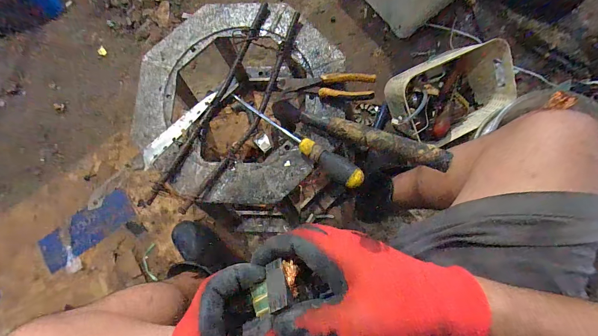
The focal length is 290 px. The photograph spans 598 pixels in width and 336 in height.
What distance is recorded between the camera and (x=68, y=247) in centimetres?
85.9

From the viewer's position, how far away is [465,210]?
430 millimetres

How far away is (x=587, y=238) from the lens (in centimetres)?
34.2

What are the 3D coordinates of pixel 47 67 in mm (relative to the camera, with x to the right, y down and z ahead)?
(-882, -353, 1026)

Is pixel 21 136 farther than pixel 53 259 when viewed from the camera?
Yes

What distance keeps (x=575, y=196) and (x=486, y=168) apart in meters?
0.097

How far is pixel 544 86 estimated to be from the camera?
86.4 centimetres

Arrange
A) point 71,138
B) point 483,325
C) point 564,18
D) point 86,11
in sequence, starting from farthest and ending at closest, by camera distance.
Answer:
point 86,11, point 71,138, point 564,18, point 483,325

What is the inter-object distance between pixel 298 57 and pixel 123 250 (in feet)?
2.420

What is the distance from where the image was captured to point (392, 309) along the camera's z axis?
20.6cm

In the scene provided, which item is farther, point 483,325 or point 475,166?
point 475,166

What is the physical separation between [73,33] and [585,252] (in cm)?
146.4

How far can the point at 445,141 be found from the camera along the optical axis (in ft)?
2.416

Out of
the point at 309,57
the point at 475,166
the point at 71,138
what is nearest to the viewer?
the point at 475,166

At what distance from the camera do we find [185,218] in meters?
0.860

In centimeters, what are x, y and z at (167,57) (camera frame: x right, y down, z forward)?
(-25.5, -21.6, 56.9)

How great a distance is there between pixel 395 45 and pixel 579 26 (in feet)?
1.701

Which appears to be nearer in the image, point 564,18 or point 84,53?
point 564,18

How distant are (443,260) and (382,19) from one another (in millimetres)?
797

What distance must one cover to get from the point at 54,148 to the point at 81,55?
33.8cm

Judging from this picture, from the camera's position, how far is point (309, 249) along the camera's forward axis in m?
0.234

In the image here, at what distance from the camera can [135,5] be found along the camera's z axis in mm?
1070

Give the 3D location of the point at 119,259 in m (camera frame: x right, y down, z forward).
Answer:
(-0.515, 0.261, 0.839)
